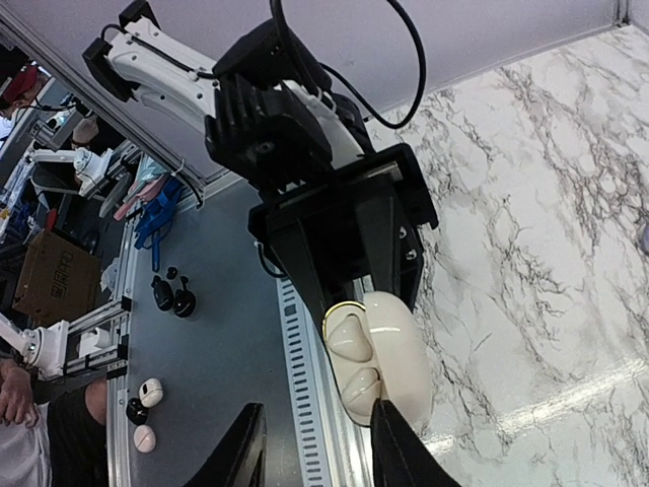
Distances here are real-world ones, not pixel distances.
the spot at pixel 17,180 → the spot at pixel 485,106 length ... 369.9 cm
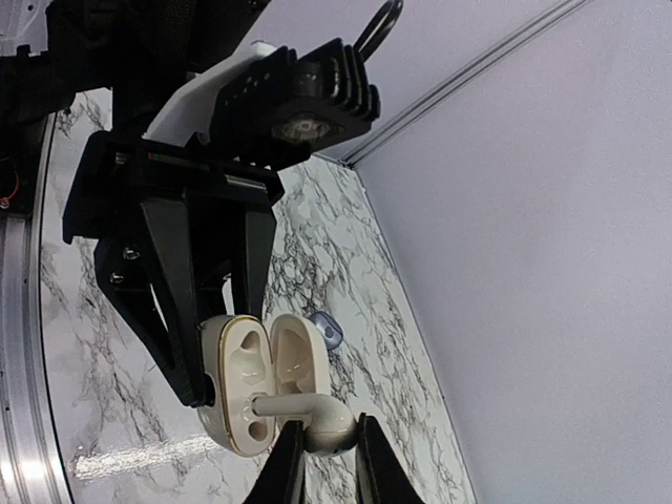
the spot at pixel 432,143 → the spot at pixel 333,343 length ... 54.7 cm
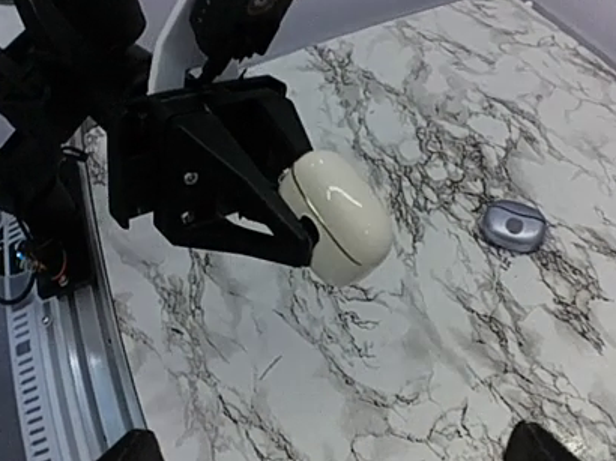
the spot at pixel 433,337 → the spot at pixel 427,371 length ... 3.3 cm
